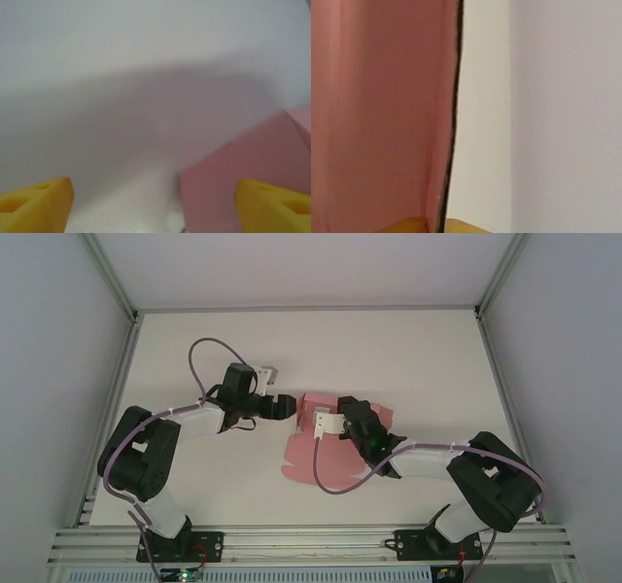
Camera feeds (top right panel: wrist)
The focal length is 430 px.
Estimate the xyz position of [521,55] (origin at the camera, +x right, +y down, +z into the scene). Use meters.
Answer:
(0.066, -0.074, 0.524)

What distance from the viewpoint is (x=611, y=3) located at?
48.6 centimetres

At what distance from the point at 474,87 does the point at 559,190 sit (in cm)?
24.6

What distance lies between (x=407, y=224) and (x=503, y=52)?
15.55 inches

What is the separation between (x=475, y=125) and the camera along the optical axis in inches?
15.87

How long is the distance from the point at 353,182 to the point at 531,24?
15.72 inches

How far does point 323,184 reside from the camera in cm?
16.4

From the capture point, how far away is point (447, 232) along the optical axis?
8.4 centimetres

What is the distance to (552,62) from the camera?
53.1 centimetres

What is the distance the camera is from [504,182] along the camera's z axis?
50.8 cm

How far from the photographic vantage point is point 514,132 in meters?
0.56

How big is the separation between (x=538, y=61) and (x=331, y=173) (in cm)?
40.4

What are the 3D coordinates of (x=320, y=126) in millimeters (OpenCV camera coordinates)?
(-56, 4, 163)

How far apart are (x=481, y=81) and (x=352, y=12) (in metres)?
0.25

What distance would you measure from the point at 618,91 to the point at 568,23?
3.77 inches

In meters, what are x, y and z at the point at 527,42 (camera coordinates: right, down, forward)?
(0.072, -0.090, 0.523)

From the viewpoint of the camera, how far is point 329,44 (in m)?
0.16

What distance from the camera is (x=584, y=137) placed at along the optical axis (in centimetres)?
54.3
